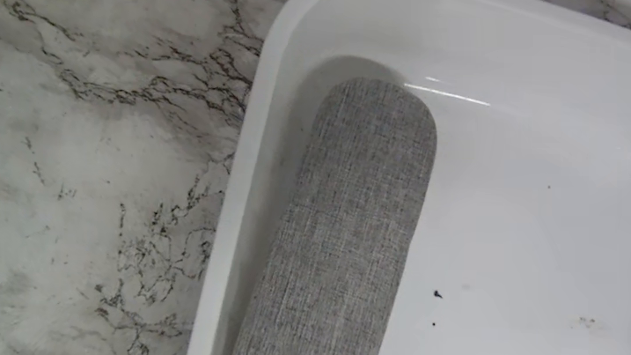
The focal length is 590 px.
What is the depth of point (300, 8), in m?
0.220
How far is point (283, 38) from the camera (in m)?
0.218
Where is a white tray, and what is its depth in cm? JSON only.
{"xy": [560, 338], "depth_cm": 29.9}
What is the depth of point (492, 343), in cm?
29.2
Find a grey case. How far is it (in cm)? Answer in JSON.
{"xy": [329, 265], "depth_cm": 24.6}
